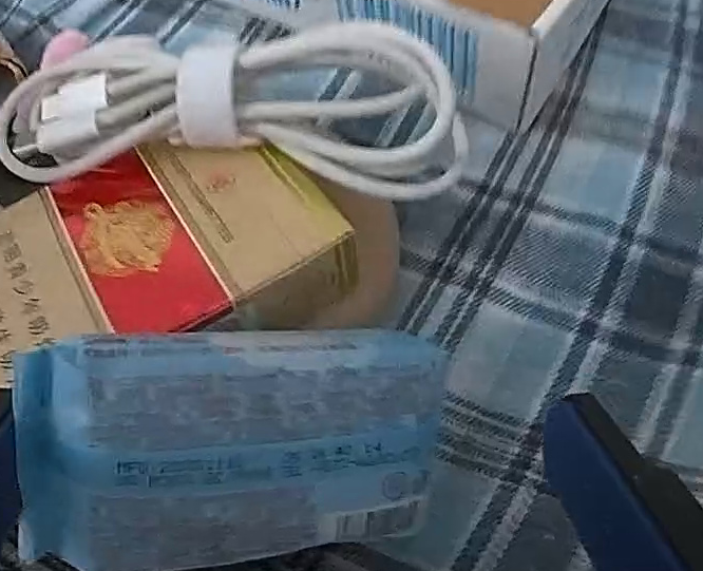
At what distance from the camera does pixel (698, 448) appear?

146 mm, roughly.

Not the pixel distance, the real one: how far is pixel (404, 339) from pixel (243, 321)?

I'd say 33 mm.

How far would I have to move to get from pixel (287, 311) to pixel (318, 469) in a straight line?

Straight line: 37 mm.

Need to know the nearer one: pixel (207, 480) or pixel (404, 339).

Pixel (207, 480) is closer.

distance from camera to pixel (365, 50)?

Roughly 129 mm from the viewpoint.

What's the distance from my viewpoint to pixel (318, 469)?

I'd say 113 mm.

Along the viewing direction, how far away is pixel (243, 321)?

About 131 mm.

